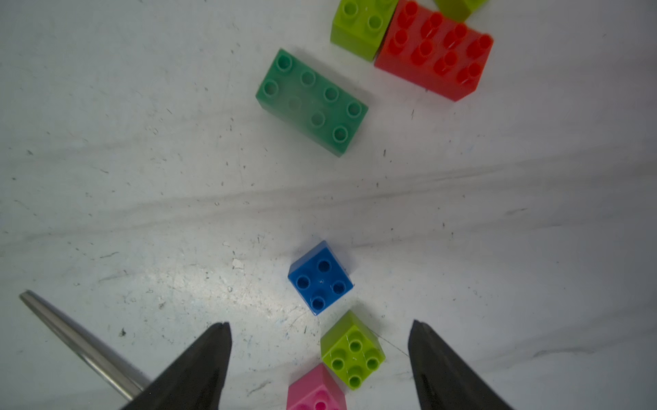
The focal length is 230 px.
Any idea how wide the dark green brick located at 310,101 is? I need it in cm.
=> The width across the dark green brick located at 310,101 works out to 3.3 cm.
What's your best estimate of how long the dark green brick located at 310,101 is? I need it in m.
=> A ruler laid along the dark green brick located at 310,101 would read about 0.064 m.
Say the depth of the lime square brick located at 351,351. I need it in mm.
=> Along the camera's viewing axis, the lime square brick located at 351,351 is 152 mm out.
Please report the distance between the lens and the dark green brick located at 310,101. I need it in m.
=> The camera sees the dark green brick located at 310,101 at a depth of 0.141 m.
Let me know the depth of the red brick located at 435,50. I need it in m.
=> The red brick located at 435,50 appears at a camera distance of 0.142 m.
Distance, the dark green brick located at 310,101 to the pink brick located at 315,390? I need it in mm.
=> The real-world distance between the dark green brick located at 310,101 and the pink brick located at 315,390 is approximately 179 mm.
